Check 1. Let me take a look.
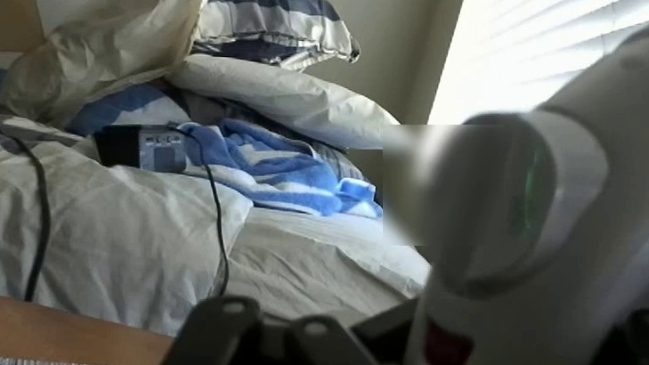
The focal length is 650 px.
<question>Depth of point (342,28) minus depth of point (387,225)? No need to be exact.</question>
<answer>332 mm</answer>
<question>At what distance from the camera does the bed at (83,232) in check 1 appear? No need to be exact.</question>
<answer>696 mm</answer>
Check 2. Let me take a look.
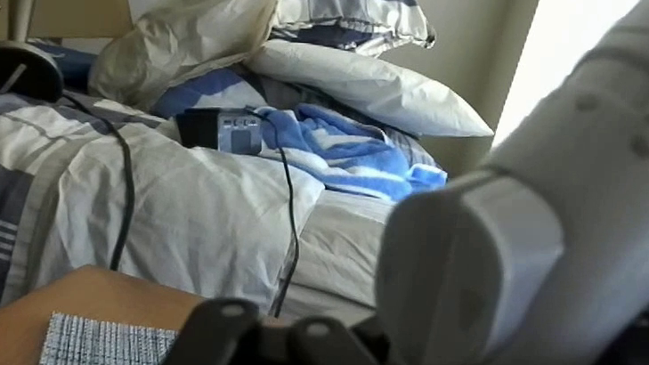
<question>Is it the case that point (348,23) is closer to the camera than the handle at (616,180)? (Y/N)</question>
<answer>N</answer>
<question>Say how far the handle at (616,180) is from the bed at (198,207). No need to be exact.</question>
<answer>664 mm</answer>
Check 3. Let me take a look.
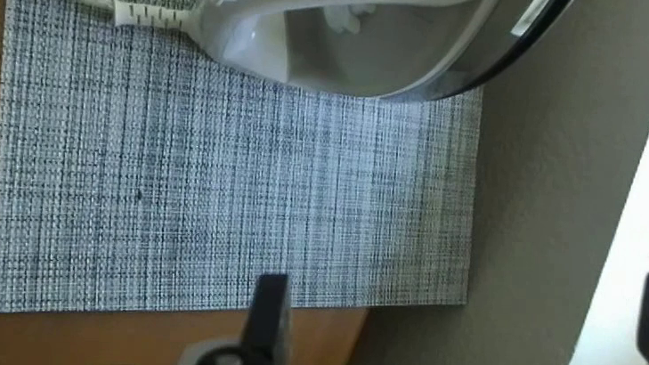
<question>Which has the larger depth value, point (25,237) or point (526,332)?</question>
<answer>point (526,332)</answer>
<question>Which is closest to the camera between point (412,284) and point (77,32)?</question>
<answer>point (77,32)</answer>
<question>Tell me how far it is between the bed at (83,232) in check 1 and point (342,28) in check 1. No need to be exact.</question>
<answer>1022 mm</answer>
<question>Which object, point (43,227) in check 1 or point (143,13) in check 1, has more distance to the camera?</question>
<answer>point (143,13) in check 1</answer>
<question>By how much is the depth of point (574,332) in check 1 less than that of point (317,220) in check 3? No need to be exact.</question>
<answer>326 mm</answer>
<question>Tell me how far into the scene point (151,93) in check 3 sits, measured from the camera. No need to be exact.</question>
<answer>380 mm</answer>
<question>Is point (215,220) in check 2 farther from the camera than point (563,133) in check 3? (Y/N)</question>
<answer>Y</answer>
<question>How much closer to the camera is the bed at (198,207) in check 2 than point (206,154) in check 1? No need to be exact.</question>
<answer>342 mm</answer>
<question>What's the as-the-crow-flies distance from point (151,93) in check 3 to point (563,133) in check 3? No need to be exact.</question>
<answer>315 mm</answer>
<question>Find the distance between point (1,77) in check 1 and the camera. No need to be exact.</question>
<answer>1205 mm</answer>
